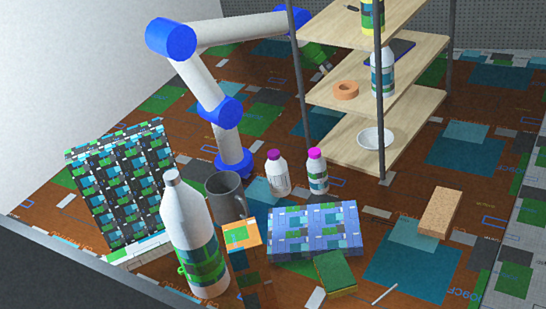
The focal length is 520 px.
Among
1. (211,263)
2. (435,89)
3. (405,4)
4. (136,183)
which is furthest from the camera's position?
(435,89)

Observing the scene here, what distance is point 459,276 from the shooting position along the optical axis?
1047 mm

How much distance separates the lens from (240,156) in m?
1.379

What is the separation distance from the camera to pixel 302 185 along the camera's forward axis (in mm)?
1326

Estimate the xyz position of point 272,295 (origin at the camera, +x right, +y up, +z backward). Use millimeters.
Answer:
(-2, -272, -1008)

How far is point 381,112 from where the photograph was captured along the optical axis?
1170 millimetres

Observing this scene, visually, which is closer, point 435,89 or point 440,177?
point 440,177

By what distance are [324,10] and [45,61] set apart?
2.551ft

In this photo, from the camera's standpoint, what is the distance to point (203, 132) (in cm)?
158.1

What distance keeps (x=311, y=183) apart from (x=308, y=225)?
0.439ft

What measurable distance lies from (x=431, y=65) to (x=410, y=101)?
22.6cm

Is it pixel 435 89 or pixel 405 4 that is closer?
pixel 405 4

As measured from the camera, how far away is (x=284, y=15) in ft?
4.565

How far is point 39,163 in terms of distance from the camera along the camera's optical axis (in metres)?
1.479

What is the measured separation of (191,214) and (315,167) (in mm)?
384

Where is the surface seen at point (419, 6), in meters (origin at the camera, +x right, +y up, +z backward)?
(0.330, 0.334, -1.195)

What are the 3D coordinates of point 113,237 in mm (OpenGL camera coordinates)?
(-368, -191, -1192)

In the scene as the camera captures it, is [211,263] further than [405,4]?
No

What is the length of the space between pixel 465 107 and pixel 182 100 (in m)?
0.883

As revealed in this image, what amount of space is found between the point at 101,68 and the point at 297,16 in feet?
2.093

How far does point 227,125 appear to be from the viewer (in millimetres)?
1286

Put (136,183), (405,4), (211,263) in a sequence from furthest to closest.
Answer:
(405,4)
(136,183)
(211,263)

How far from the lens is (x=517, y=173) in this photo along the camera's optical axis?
124.4 cm
